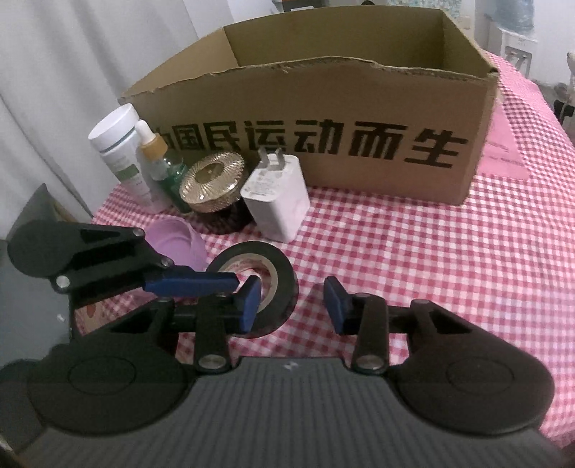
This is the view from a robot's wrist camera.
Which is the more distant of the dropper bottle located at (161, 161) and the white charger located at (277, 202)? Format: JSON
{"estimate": "dropper bottle"}

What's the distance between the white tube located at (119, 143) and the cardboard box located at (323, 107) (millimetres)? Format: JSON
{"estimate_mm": 169}

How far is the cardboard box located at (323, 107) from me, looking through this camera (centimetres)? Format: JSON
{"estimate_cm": 15.2}

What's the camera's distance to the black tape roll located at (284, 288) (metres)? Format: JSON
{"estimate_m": 0.159}

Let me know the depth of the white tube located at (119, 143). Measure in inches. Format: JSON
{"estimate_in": 7.4}

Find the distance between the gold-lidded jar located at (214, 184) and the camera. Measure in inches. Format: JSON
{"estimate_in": 7.4}

